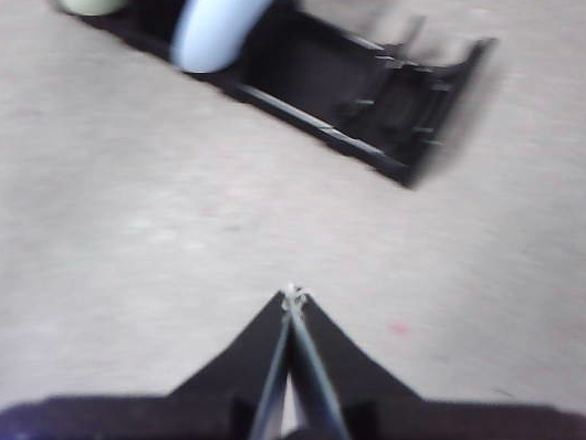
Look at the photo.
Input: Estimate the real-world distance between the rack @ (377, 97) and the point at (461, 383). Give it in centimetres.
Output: 25.6 centimeters
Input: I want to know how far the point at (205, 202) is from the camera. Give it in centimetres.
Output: 42.9 centimeters
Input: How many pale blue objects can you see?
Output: Just one.
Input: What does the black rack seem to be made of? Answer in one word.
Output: Plastic
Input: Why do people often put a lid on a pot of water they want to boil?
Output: A lid traps heat, so the water boils sooner.
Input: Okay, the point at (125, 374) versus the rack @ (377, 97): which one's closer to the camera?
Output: the point at (125, 374)
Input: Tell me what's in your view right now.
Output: I see a blurry view of a pale, plain surface with a black rack at the top holding a light blue rounded object, part of a pale green one beside it, and my dark gripper at the bottom.
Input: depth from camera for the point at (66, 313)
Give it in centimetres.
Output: 39.0 centimeters
